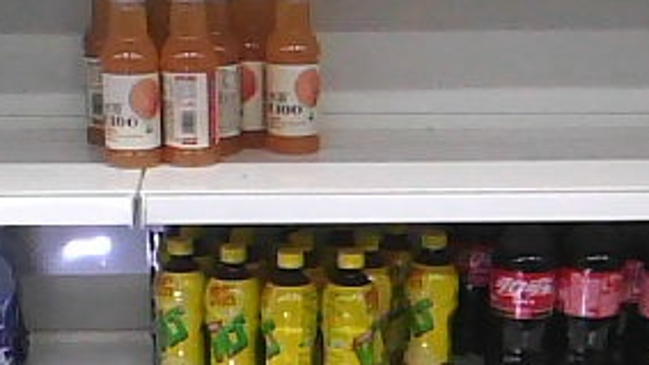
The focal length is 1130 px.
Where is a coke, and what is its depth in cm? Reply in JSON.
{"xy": [521, 276], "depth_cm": 135.2}
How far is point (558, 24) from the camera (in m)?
1.460
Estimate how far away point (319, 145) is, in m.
1.375
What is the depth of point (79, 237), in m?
1.534
